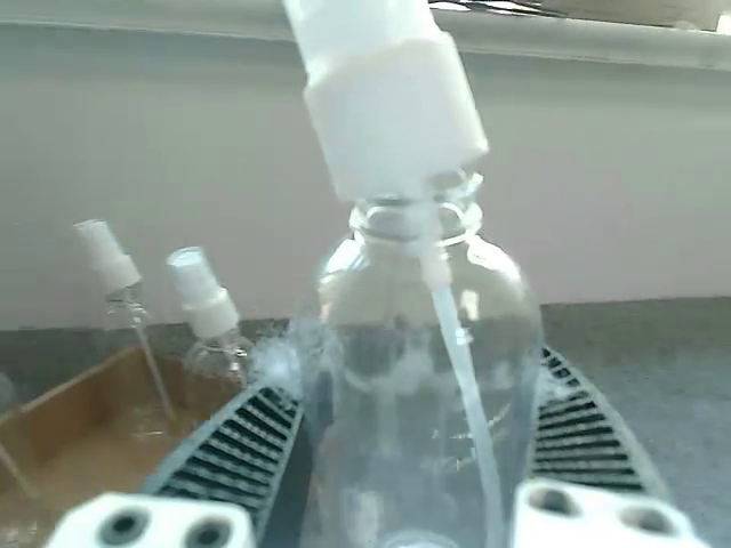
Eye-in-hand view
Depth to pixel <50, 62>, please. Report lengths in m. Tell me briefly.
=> From where the picture was taken, pixel <50, 62> is about 0.36 metres away.
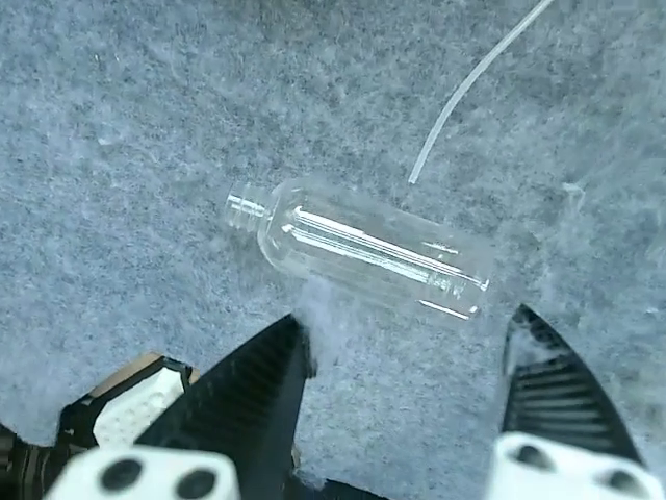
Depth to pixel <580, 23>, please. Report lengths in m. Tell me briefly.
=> From where the picture was taken, pixel <580, 23> is about 0.17 metres away.
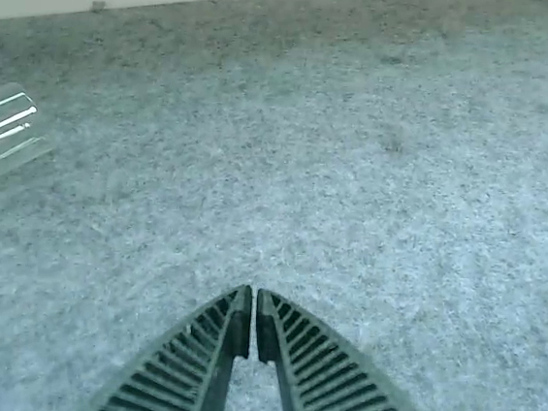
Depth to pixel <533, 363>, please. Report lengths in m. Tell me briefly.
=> From where the picture was taken, pixel <533, 363> is about 0.18 metres away.
